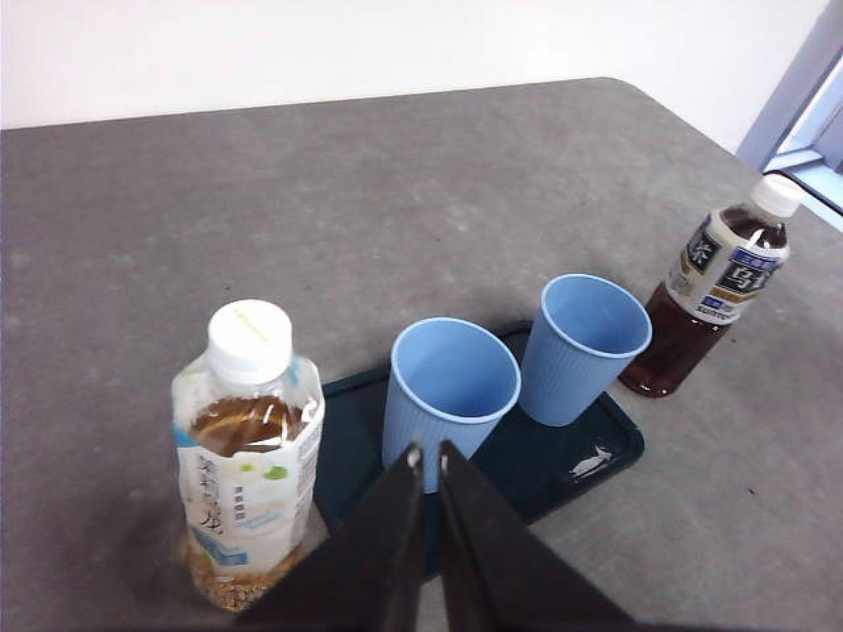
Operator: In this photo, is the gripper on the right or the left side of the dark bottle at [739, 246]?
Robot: left
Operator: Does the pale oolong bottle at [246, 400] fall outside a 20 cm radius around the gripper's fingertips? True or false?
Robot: false
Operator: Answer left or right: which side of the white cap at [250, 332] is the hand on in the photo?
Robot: right
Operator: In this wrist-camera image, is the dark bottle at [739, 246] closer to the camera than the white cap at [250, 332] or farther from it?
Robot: farther
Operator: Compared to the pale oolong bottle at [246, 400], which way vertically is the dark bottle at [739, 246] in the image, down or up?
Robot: up
